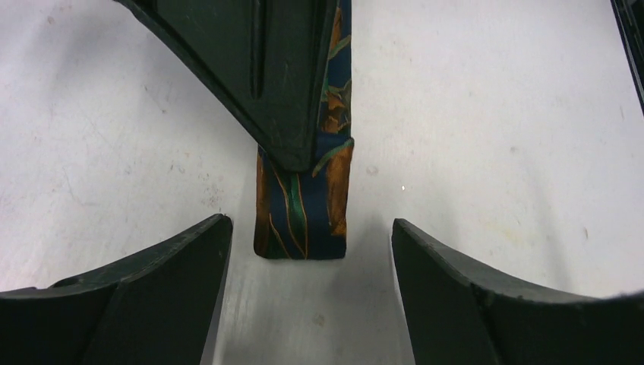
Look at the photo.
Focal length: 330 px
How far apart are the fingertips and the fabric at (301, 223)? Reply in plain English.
Straight-line range from the fingertips to the fabric at (301, 223): 9 mm.

